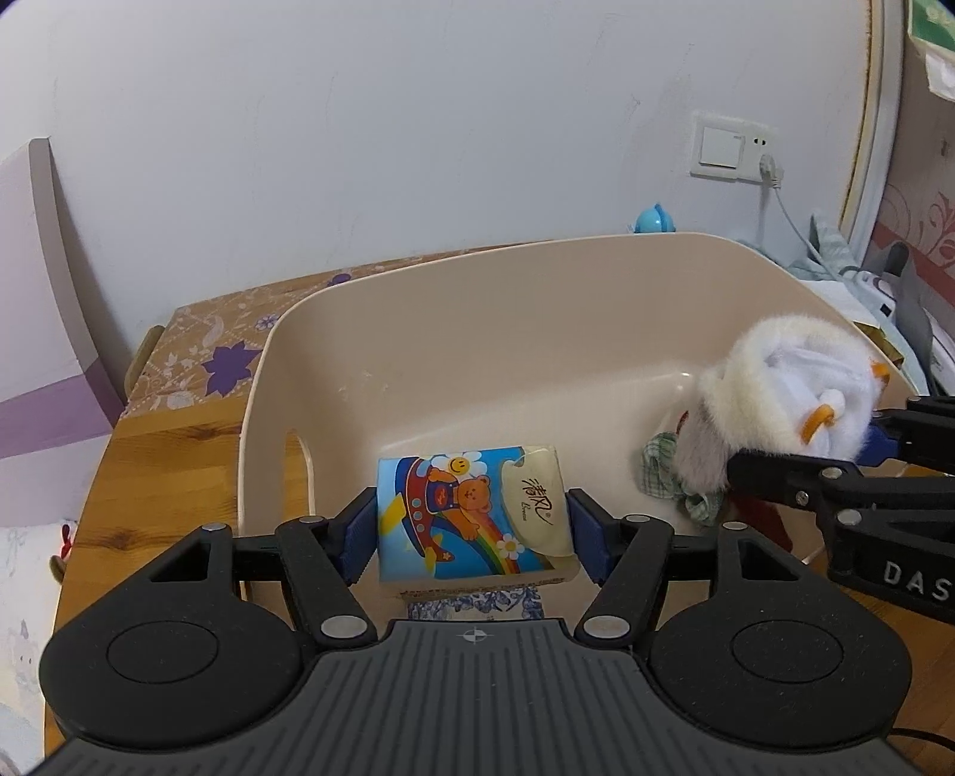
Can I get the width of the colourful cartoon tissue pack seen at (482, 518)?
About 5.9 centimetres.

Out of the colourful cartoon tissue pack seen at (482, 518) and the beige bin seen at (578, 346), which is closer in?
The colourful cartoon tissue pack, by the look of it.

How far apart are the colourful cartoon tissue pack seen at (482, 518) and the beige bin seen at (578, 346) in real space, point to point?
Around 18.4 centimetres.

